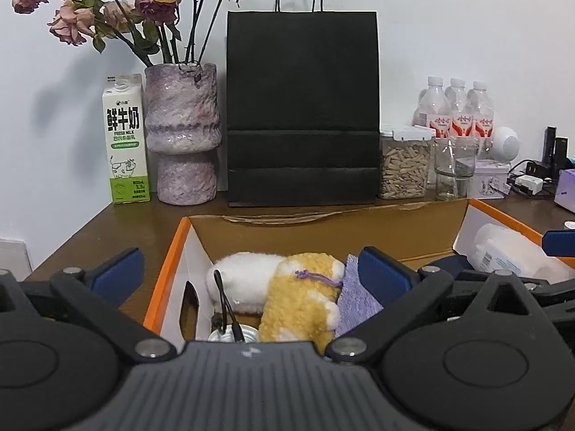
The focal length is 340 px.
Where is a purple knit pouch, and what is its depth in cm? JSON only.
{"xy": [358, 305], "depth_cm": 22.4}
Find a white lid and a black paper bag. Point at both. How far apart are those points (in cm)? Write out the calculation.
White lid: pixel (400, 132), depth ≈ 52.3 cm
Black paper bag: pixel (303, 73), depth ≈ 51.6 cm
Offset in the image plane ≈ 19.1 cm
Depth offset = 52.3 - 51.6 = 0.7 cm
Straight-line distance = √(offset in the image plane² + depth offset²) = √(19.1² + 0.7²) = 19.1 cm
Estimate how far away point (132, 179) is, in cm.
57.6
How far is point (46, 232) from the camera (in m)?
0.71
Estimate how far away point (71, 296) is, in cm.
7.5
